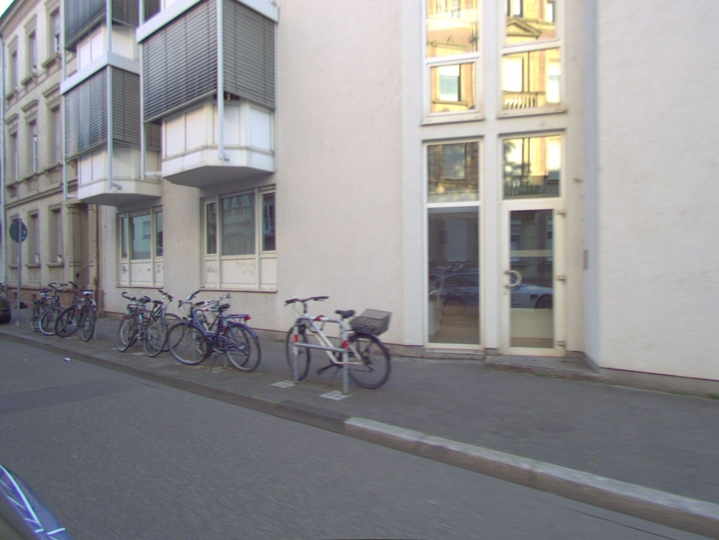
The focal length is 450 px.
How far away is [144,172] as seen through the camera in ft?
32.5

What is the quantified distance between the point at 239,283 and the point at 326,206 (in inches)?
122

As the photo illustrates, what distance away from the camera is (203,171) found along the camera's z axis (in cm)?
900

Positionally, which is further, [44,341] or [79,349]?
[44,341]

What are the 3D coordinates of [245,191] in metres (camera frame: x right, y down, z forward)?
(-2.44, -1.64, 9.76)

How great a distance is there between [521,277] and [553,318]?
1.68 metres

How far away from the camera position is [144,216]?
12833 millimetres

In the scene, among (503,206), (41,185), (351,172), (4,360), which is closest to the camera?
(503,206)

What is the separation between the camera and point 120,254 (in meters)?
13.8

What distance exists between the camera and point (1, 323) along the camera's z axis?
45.0ft

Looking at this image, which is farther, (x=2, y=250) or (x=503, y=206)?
(x=2, y=250)

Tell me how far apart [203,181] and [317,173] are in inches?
121

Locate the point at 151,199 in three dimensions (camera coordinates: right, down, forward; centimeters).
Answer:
(-554, -184, 1221)

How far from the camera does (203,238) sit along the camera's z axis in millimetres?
10829

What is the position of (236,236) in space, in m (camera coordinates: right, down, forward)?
(-2.73, -0.71, 10.11)

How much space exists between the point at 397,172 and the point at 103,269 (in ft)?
36.7

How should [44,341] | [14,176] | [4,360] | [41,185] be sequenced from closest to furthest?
[4,360], [44,341], [41,185], [14,176]

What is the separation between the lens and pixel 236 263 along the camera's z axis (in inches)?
396

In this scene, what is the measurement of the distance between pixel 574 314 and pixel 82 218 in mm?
16044

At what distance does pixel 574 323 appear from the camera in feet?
20.8

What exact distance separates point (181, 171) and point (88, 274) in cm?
792

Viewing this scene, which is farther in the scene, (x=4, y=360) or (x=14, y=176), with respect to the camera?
(x=14, y=176)

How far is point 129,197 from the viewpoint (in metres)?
12.0
